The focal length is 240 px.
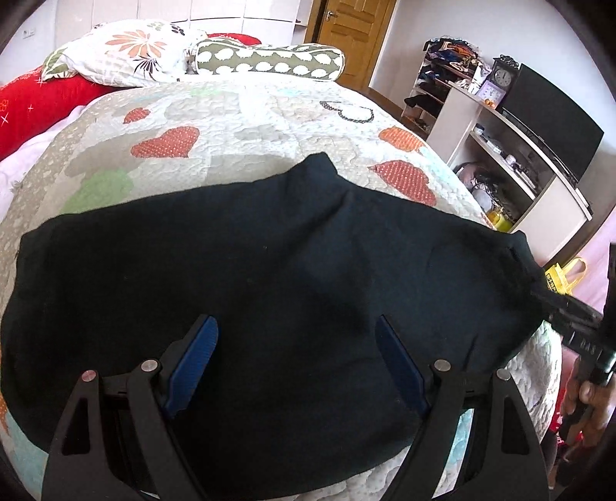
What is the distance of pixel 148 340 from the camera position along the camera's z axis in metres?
0.10

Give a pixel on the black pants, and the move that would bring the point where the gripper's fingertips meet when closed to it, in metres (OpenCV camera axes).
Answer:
[269,269], offset (-0.016, -0.024, 0.011)

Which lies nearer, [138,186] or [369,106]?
[138,186]

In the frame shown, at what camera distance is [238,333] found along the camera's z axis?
117mm

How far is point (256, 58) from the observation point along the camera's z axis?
0.45m

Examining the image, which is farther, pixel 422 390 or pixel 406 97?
pixel 406 97

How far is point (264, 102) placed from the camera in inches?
13.69

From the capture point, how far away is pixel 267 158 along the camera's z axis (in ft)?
0.80

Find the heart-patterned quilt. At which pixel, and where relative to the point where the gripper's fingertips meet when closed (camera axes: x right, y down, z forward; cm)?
[239, 127], offset (-7.7, -20.4, 15.5)

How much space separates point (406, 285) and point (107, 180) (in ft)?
1.00

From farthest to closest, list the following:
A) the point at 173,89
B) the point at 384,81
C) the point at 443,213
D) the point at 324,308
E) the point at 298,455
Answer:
1. the point at 384,81
2. the point at 173,89
3. the point at 443,213
4. the point at 324,308
5. the point at 298,455

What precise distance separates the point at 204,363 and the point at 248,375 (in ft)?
0.08

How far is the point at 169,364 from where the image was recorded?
0.07m

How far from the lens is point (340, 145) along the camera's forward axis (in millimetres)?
281

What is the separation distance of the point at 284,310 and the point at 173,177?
0.17 metres

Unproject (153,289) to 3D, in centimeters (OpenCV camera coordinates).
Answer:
(-8.2, 2.1, 11.8)

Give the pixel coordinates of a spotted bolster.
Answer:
[269, 62]

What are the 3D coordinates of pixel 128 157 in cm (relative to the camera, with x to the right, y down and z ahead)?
(-20.3, -11.5, 21.9)

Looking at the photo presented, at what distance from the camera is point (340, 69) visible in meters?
0.52

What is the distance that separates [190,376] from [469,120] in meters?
1.72
